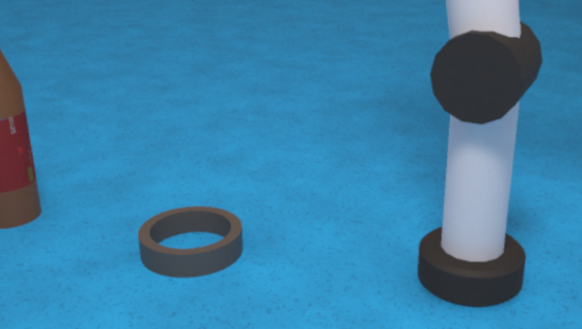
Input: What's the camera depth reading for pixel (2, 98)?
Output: 70.9 cm
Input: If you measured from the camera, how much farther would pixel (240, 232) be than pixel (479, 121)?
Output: 14.1 cm
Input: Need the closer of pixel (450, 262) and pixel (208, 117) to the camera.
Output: pixel (450, 262)
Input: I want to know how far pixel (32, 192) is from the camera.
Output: 76.2 cm
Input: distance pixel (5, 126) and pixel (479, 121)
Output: 45.2 cm
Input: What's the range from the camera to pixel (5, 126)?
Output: 71.9 cm
